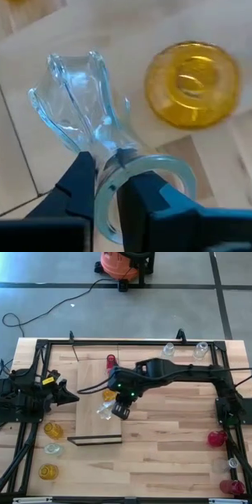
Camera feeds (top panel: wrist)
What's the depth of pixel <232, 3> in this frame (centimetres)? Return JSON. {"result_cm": 30.4}
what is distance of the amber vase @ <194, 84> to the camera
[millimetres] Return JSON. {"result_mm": 205}
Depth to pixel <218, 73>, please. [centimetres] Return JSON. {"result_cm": 20.7}
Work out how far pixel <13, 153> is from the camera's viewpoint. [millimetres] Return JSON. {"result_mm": 351}
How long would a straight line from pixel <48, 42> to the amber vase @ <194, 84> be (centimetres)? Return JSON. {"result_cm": 19.1}
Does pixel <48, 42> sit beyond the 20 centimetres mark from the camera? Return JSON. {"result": true}
